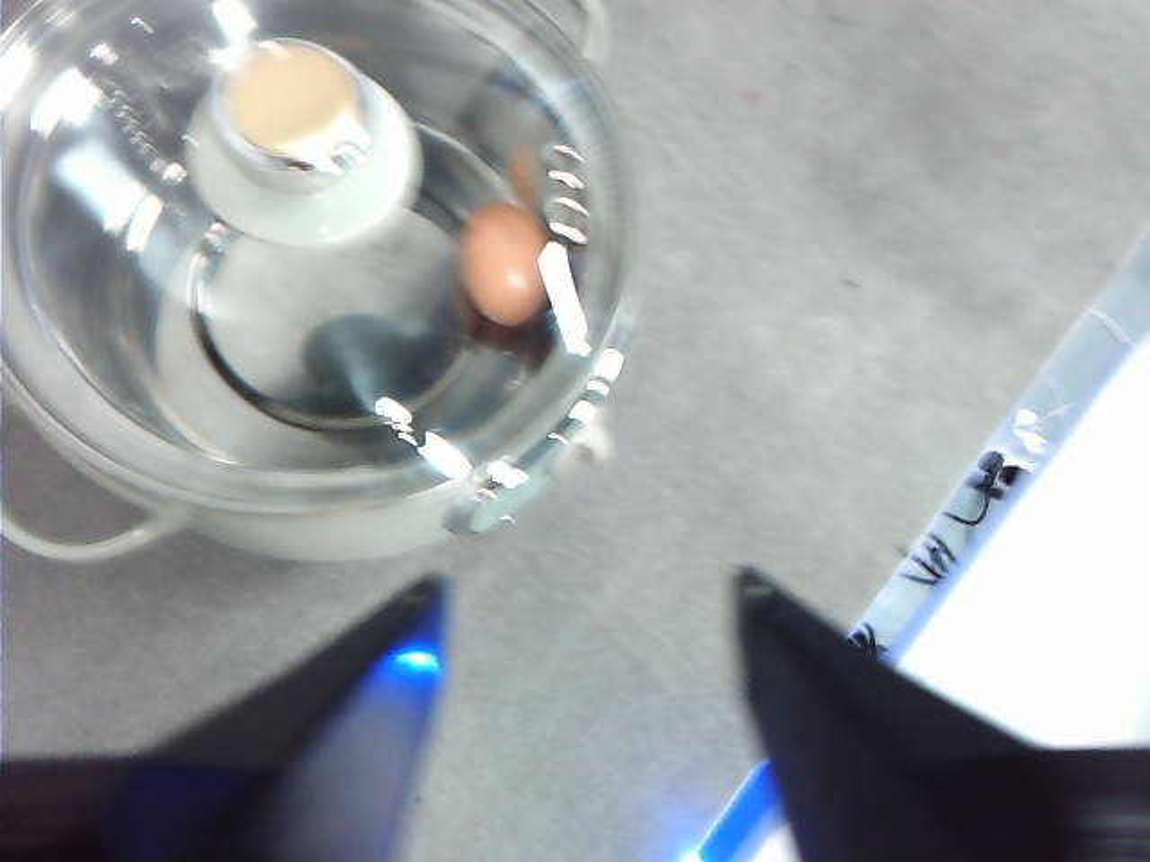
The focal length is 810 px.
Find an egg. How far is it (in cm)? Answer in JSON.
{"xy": [505, 237], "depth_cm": 37.2}
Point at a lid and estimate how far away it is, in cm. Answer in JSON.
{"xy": [313, 234], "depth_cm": 26.7}
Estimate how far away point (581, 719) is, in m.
0.41
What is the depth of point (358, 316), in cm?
41.2
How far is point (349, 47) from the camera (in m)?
0.35
